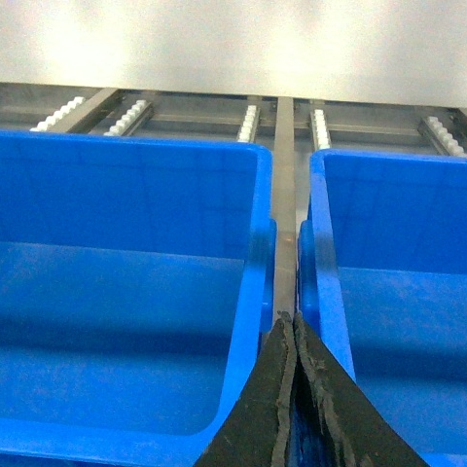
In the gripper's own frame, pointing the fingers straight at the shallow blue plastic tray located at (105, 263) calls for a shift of 8.1 inches left and 7.9 inches down.
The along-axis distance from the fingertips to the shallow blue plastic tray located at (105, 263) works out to 13.3 inches.
